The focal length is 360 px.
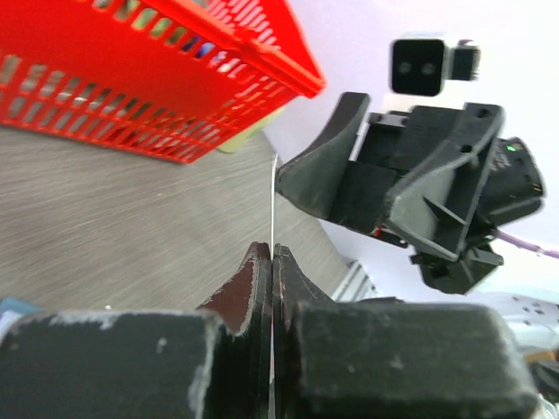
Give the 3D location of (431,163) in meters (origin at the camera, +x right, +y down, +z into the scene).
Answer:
(0.084, -0.025, 0.194)

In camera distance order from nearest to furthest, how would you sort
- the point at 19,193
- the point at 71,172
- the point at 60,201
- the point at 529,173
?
the point at 529,173 → the point at 19,193 → the point at 60,201 → the point at 71,172

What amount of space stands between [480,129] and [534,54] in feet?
1.681

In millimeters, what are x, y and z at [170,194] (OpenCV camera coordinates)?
(-151, -21, 491)

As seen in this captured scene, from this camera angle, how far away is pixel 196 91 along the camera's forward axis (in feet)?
1.251

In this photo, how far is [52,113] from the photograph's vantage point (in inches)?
14.12

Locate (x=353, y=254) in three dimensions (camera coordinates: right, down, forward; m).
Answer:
(0.175, 0.106, 0.835)

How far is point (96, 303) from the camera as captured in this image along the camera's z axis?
345 mm

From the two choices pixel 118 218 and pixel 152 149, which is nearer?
pixel 118 218

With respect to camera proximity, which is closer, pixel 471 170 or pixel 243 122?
pixel 471 170

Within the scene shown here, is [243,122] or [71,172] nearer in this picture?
[71,172]

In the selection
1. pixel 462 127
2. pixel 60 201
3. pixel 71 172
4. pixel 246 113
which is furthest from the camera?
pixel 246 113

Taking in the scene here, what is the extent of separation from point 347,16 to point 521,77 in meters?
0.330

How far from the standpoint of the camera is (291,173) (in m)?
0.210

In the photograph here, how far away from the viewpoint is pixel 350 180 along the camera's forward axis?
263 mm

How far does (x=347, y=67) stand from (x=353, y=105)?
0.504m

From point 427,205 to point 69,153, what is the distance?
0.387 metres

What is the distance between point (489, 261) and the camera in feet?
1.100

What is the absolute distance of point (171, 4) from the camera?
0.268 metres

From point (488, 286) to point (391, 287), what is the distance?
1.491ft

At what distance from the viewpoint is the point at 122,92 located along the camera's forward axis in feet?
1.158

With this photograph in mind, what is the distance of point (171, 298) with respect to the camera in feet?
1.352

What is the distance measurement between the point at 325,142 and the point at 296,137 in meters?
0.577
